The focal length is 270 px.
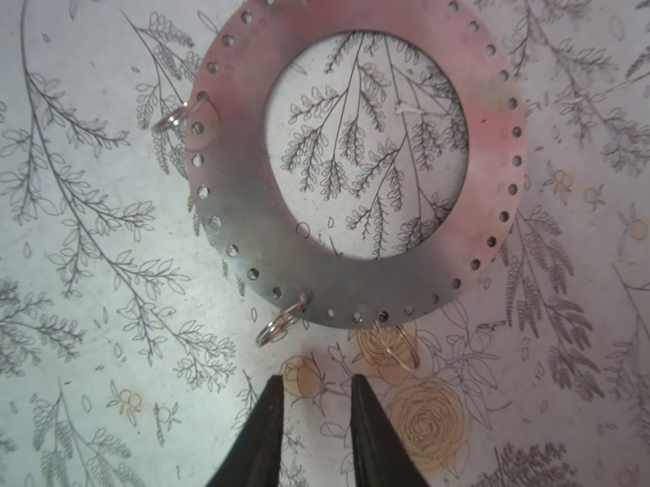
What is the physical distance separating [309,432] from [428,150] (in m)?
0.12

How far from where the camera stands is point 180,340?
0.361 feet

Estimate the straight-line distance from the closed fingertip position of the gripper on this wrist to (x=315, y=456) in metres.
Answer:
0.04

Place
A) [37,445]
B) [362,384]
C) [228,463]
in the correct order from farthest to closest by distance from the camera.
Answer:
[37,445] > [362,384] > [228,463]

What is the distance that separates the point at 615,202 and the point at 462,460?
12.6 cm

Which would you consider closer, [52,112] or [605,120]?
[52,112]

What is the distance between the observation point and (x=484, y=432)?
0.12 meters

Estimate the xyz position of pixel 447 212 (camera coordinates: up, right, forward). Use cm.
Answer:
(1.2, 5.2, 11.8)

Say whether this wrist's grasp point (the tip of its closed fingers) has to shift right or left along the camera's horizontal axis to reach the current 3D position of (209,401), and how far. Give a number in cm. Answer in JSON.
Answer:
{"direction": "left", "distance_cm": 4.4}

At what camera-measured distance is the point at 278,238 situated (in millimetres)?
111

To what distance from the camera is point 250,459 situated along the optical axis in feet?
0.20

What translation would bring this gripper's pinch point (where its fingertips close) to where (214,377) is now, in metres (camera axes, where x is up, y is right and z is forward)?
(-0.003, -0.042, 0.017)

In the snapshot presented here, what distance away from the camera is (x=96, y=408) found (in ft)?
0.36

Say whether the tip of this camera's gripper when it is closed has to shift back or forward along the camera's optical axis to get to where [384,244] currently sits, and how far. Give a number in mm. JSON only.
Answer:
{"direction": "forward", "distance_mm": 20}

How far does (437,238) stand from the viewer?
0.12 m

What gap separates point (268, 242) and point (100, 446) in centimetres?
10.3

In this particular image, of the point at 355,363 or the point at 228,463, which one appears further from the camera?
the point at 355,363

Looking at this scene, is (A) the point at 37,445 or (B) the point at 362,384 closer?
(B) the point at 362,384

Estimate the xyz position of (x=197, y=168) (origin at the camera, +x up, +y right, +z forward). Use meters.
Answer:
(0.028, -0.050, 0.106)

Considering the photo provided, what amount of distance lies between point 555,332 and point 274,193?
0.14 metres

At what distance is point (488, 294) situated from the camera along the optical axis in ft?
0.40

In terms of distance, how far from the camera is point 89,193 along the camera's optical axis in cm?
10.4

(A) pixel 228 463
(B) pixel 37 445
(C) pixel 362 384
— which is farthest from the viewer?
(B) pixel 37 445

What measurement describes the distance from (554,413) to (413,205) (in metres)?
0.11

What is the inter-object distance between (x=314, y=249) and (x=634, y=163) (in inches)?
5.77

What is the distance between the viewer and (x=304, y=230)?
0.11m

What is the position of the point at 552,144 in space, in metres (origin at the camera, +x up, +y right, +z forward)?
(0.040, 0.098, 0.120)
